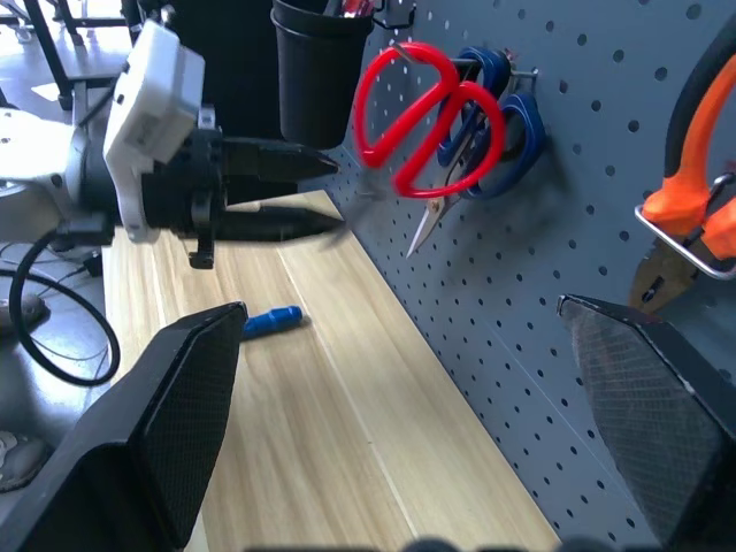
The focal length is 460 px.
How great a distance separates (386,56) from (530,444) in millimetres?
288

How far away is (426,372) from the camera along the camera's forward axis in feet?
1.411

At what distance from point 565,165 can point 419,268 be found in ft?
0.677

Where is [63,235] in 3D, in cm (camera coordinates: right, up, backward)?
(-16.0, 2.2, -24.0)

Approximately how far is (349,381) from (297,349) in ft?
0.201

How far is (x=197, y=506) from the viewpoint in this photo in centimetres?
7.5

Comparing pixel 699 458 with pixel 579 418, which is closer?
pixel 699 458

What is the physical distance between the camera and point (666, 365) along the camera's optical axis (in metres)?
0.070

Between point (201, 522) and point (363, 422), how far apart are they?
143 mm

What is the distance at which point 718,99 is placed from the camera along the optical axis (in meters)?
0.155

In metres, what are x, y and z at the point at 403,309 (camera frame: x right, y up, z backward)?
(0.043, -0.036, -0.487)

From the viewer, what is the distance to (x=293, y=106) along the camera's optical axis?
1.246ft

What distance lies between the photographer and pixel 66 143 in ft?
0.748

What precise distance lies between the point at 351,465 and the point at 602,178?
272 millimetres

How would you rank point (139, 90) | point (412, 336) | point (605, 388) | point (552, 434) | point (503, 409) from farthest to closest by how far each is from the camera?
point (412, 336) > point (503, 409) > point (552, 434) > point (139, 90) > point (605, 388)

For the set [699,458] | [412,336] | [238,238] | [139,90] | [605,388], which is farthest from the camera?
[412,336]

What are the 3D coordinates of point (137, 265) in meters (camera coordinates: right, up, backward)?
(-0.254, 0.012, -0.507)

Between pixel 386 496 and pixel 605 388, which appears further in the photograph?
pixel 386 496

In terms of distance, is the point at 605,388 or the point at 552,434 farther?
the point at 552,434

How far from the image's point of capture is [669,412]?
0.069m

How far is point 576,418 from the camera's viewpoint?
0.960 feet

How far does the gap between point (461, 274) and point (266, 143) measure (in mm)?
188

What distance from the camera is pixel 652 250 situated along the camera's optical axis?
209 mm
